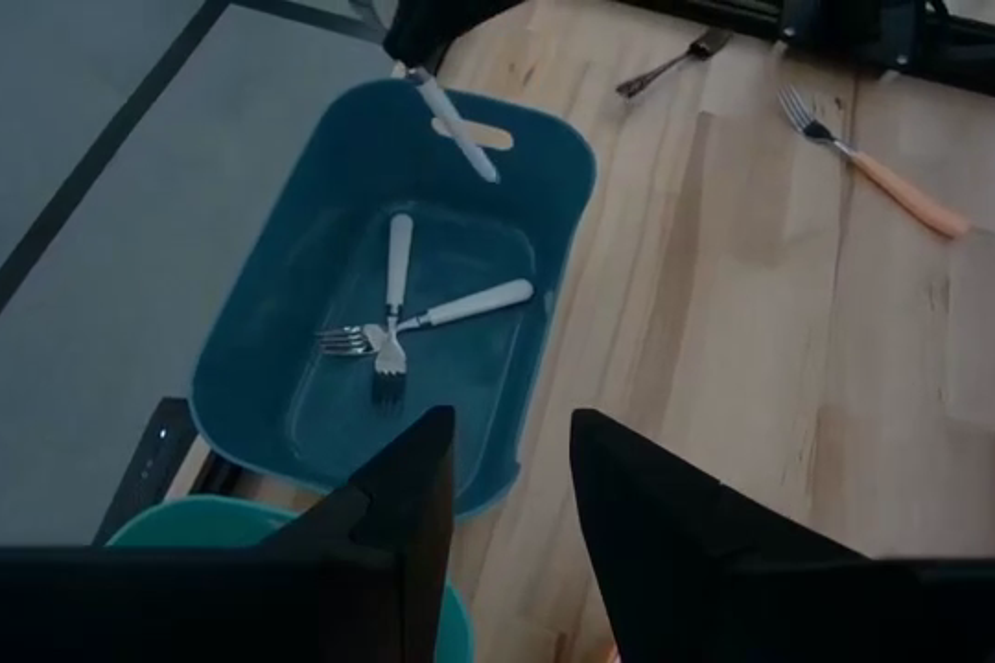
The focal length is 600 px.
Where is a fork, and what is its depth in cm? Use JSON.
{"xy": [942, 220], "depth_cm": 50.5}
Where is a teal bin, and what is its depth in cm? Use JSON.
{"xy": [205, 522], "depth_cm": 31.1}
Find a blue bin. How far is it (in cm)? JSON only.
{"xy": [288, 420], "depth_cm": 42.3}
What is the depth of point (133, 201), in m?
1.505
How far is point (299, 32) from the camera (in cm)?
175.5
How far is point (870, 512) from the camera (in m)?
0.416
